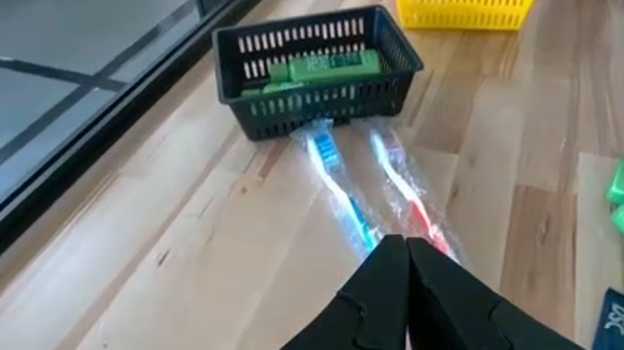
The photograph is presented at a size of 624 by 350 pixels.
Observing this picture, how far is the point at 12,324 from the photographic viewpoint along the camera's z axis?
296 mm

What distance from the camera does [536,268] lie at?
28.1 centimetres

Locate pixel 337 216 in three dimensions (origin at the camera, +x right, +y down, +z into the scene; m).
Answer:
(0.018, 0.028, 0.328)

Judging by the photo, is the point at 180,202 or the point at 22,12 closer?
the point at 180,202

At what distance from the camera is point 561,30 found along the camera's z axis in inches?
19.04

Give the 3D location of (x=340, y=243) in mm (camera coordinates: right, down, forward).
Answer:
(19, 45, 312)

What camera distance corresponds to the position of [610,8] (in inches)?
20.00

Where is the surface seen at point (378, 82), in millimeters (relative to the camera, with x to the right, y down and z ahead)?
(52, -71, 367)

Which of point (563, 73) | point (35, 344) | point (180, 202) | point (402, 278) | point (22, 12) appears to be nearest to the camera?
point (402, 278)

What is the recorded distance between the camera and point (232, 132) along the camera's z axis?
40.9 centimetres

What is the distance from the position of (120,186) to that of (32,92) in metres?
2.125

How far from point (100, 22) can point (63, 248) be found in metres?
2.628

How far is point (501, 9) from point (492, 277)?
309 millimetres

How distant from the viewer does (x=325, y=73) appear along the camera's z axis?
41.6cm

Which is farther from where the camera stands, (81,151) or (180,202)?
(81,151)

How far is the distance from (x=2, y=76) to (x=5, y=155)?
2.073 feet

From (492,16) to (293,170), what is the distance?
0.277 m

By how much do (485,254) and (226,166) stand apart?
205mm

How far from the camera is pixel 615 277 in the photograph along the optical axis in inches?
10.62

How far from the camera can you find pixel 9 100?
216.0 centimetres

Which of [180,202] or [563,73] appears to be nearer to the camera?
[180,202]

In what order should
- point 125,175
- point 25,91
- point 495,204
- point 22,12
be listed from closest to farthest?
point 495,204
point 125,175
point 25,91
point 22,12

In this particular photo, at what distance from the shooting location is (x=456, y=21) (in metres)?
0.488
